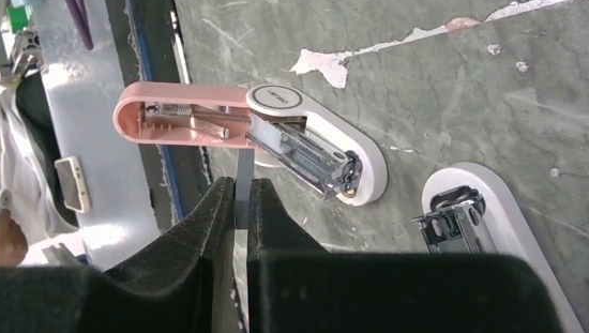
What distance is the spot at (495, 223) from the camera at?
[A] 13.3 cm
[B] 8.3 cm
A
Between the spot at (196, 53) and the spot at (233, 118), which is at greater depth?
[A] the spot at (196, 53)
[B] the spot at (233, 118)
A
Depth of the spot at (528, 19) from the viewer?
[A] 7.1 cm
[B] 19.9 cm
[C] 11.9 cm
C
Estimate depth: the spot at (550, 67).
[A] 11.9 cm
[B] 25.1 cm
A
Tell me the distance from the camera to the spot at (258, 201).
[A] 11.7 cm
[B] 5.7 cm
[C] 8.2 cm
A
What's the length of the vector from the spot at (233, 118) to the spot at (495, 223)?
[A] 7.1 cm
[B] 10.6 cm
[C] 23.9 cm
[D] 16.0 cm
B
